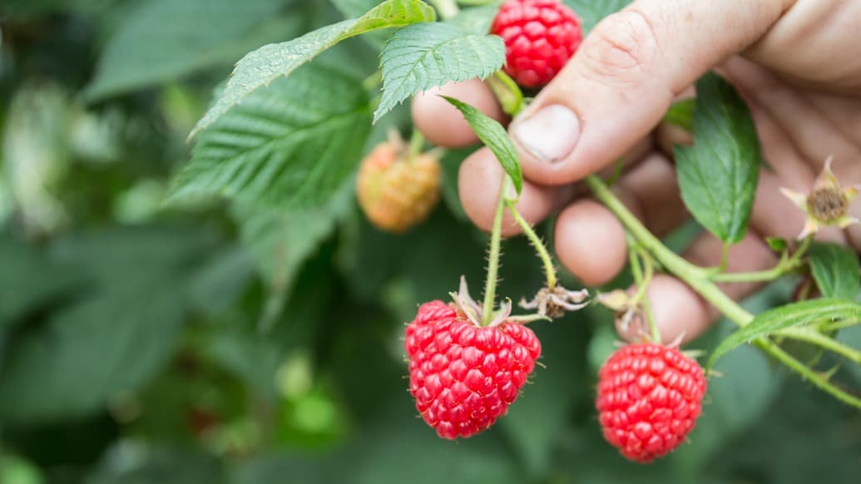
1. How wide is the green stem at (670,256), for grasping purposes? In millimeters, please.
3 mm
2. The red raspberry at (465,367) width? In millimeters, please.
18 mm
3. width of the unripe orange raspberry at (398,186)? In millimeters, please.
17 mm
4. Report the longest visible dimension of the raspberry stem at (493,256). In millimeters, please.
23 mm
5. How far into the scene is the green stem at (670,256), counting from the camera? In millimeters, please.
201 mm
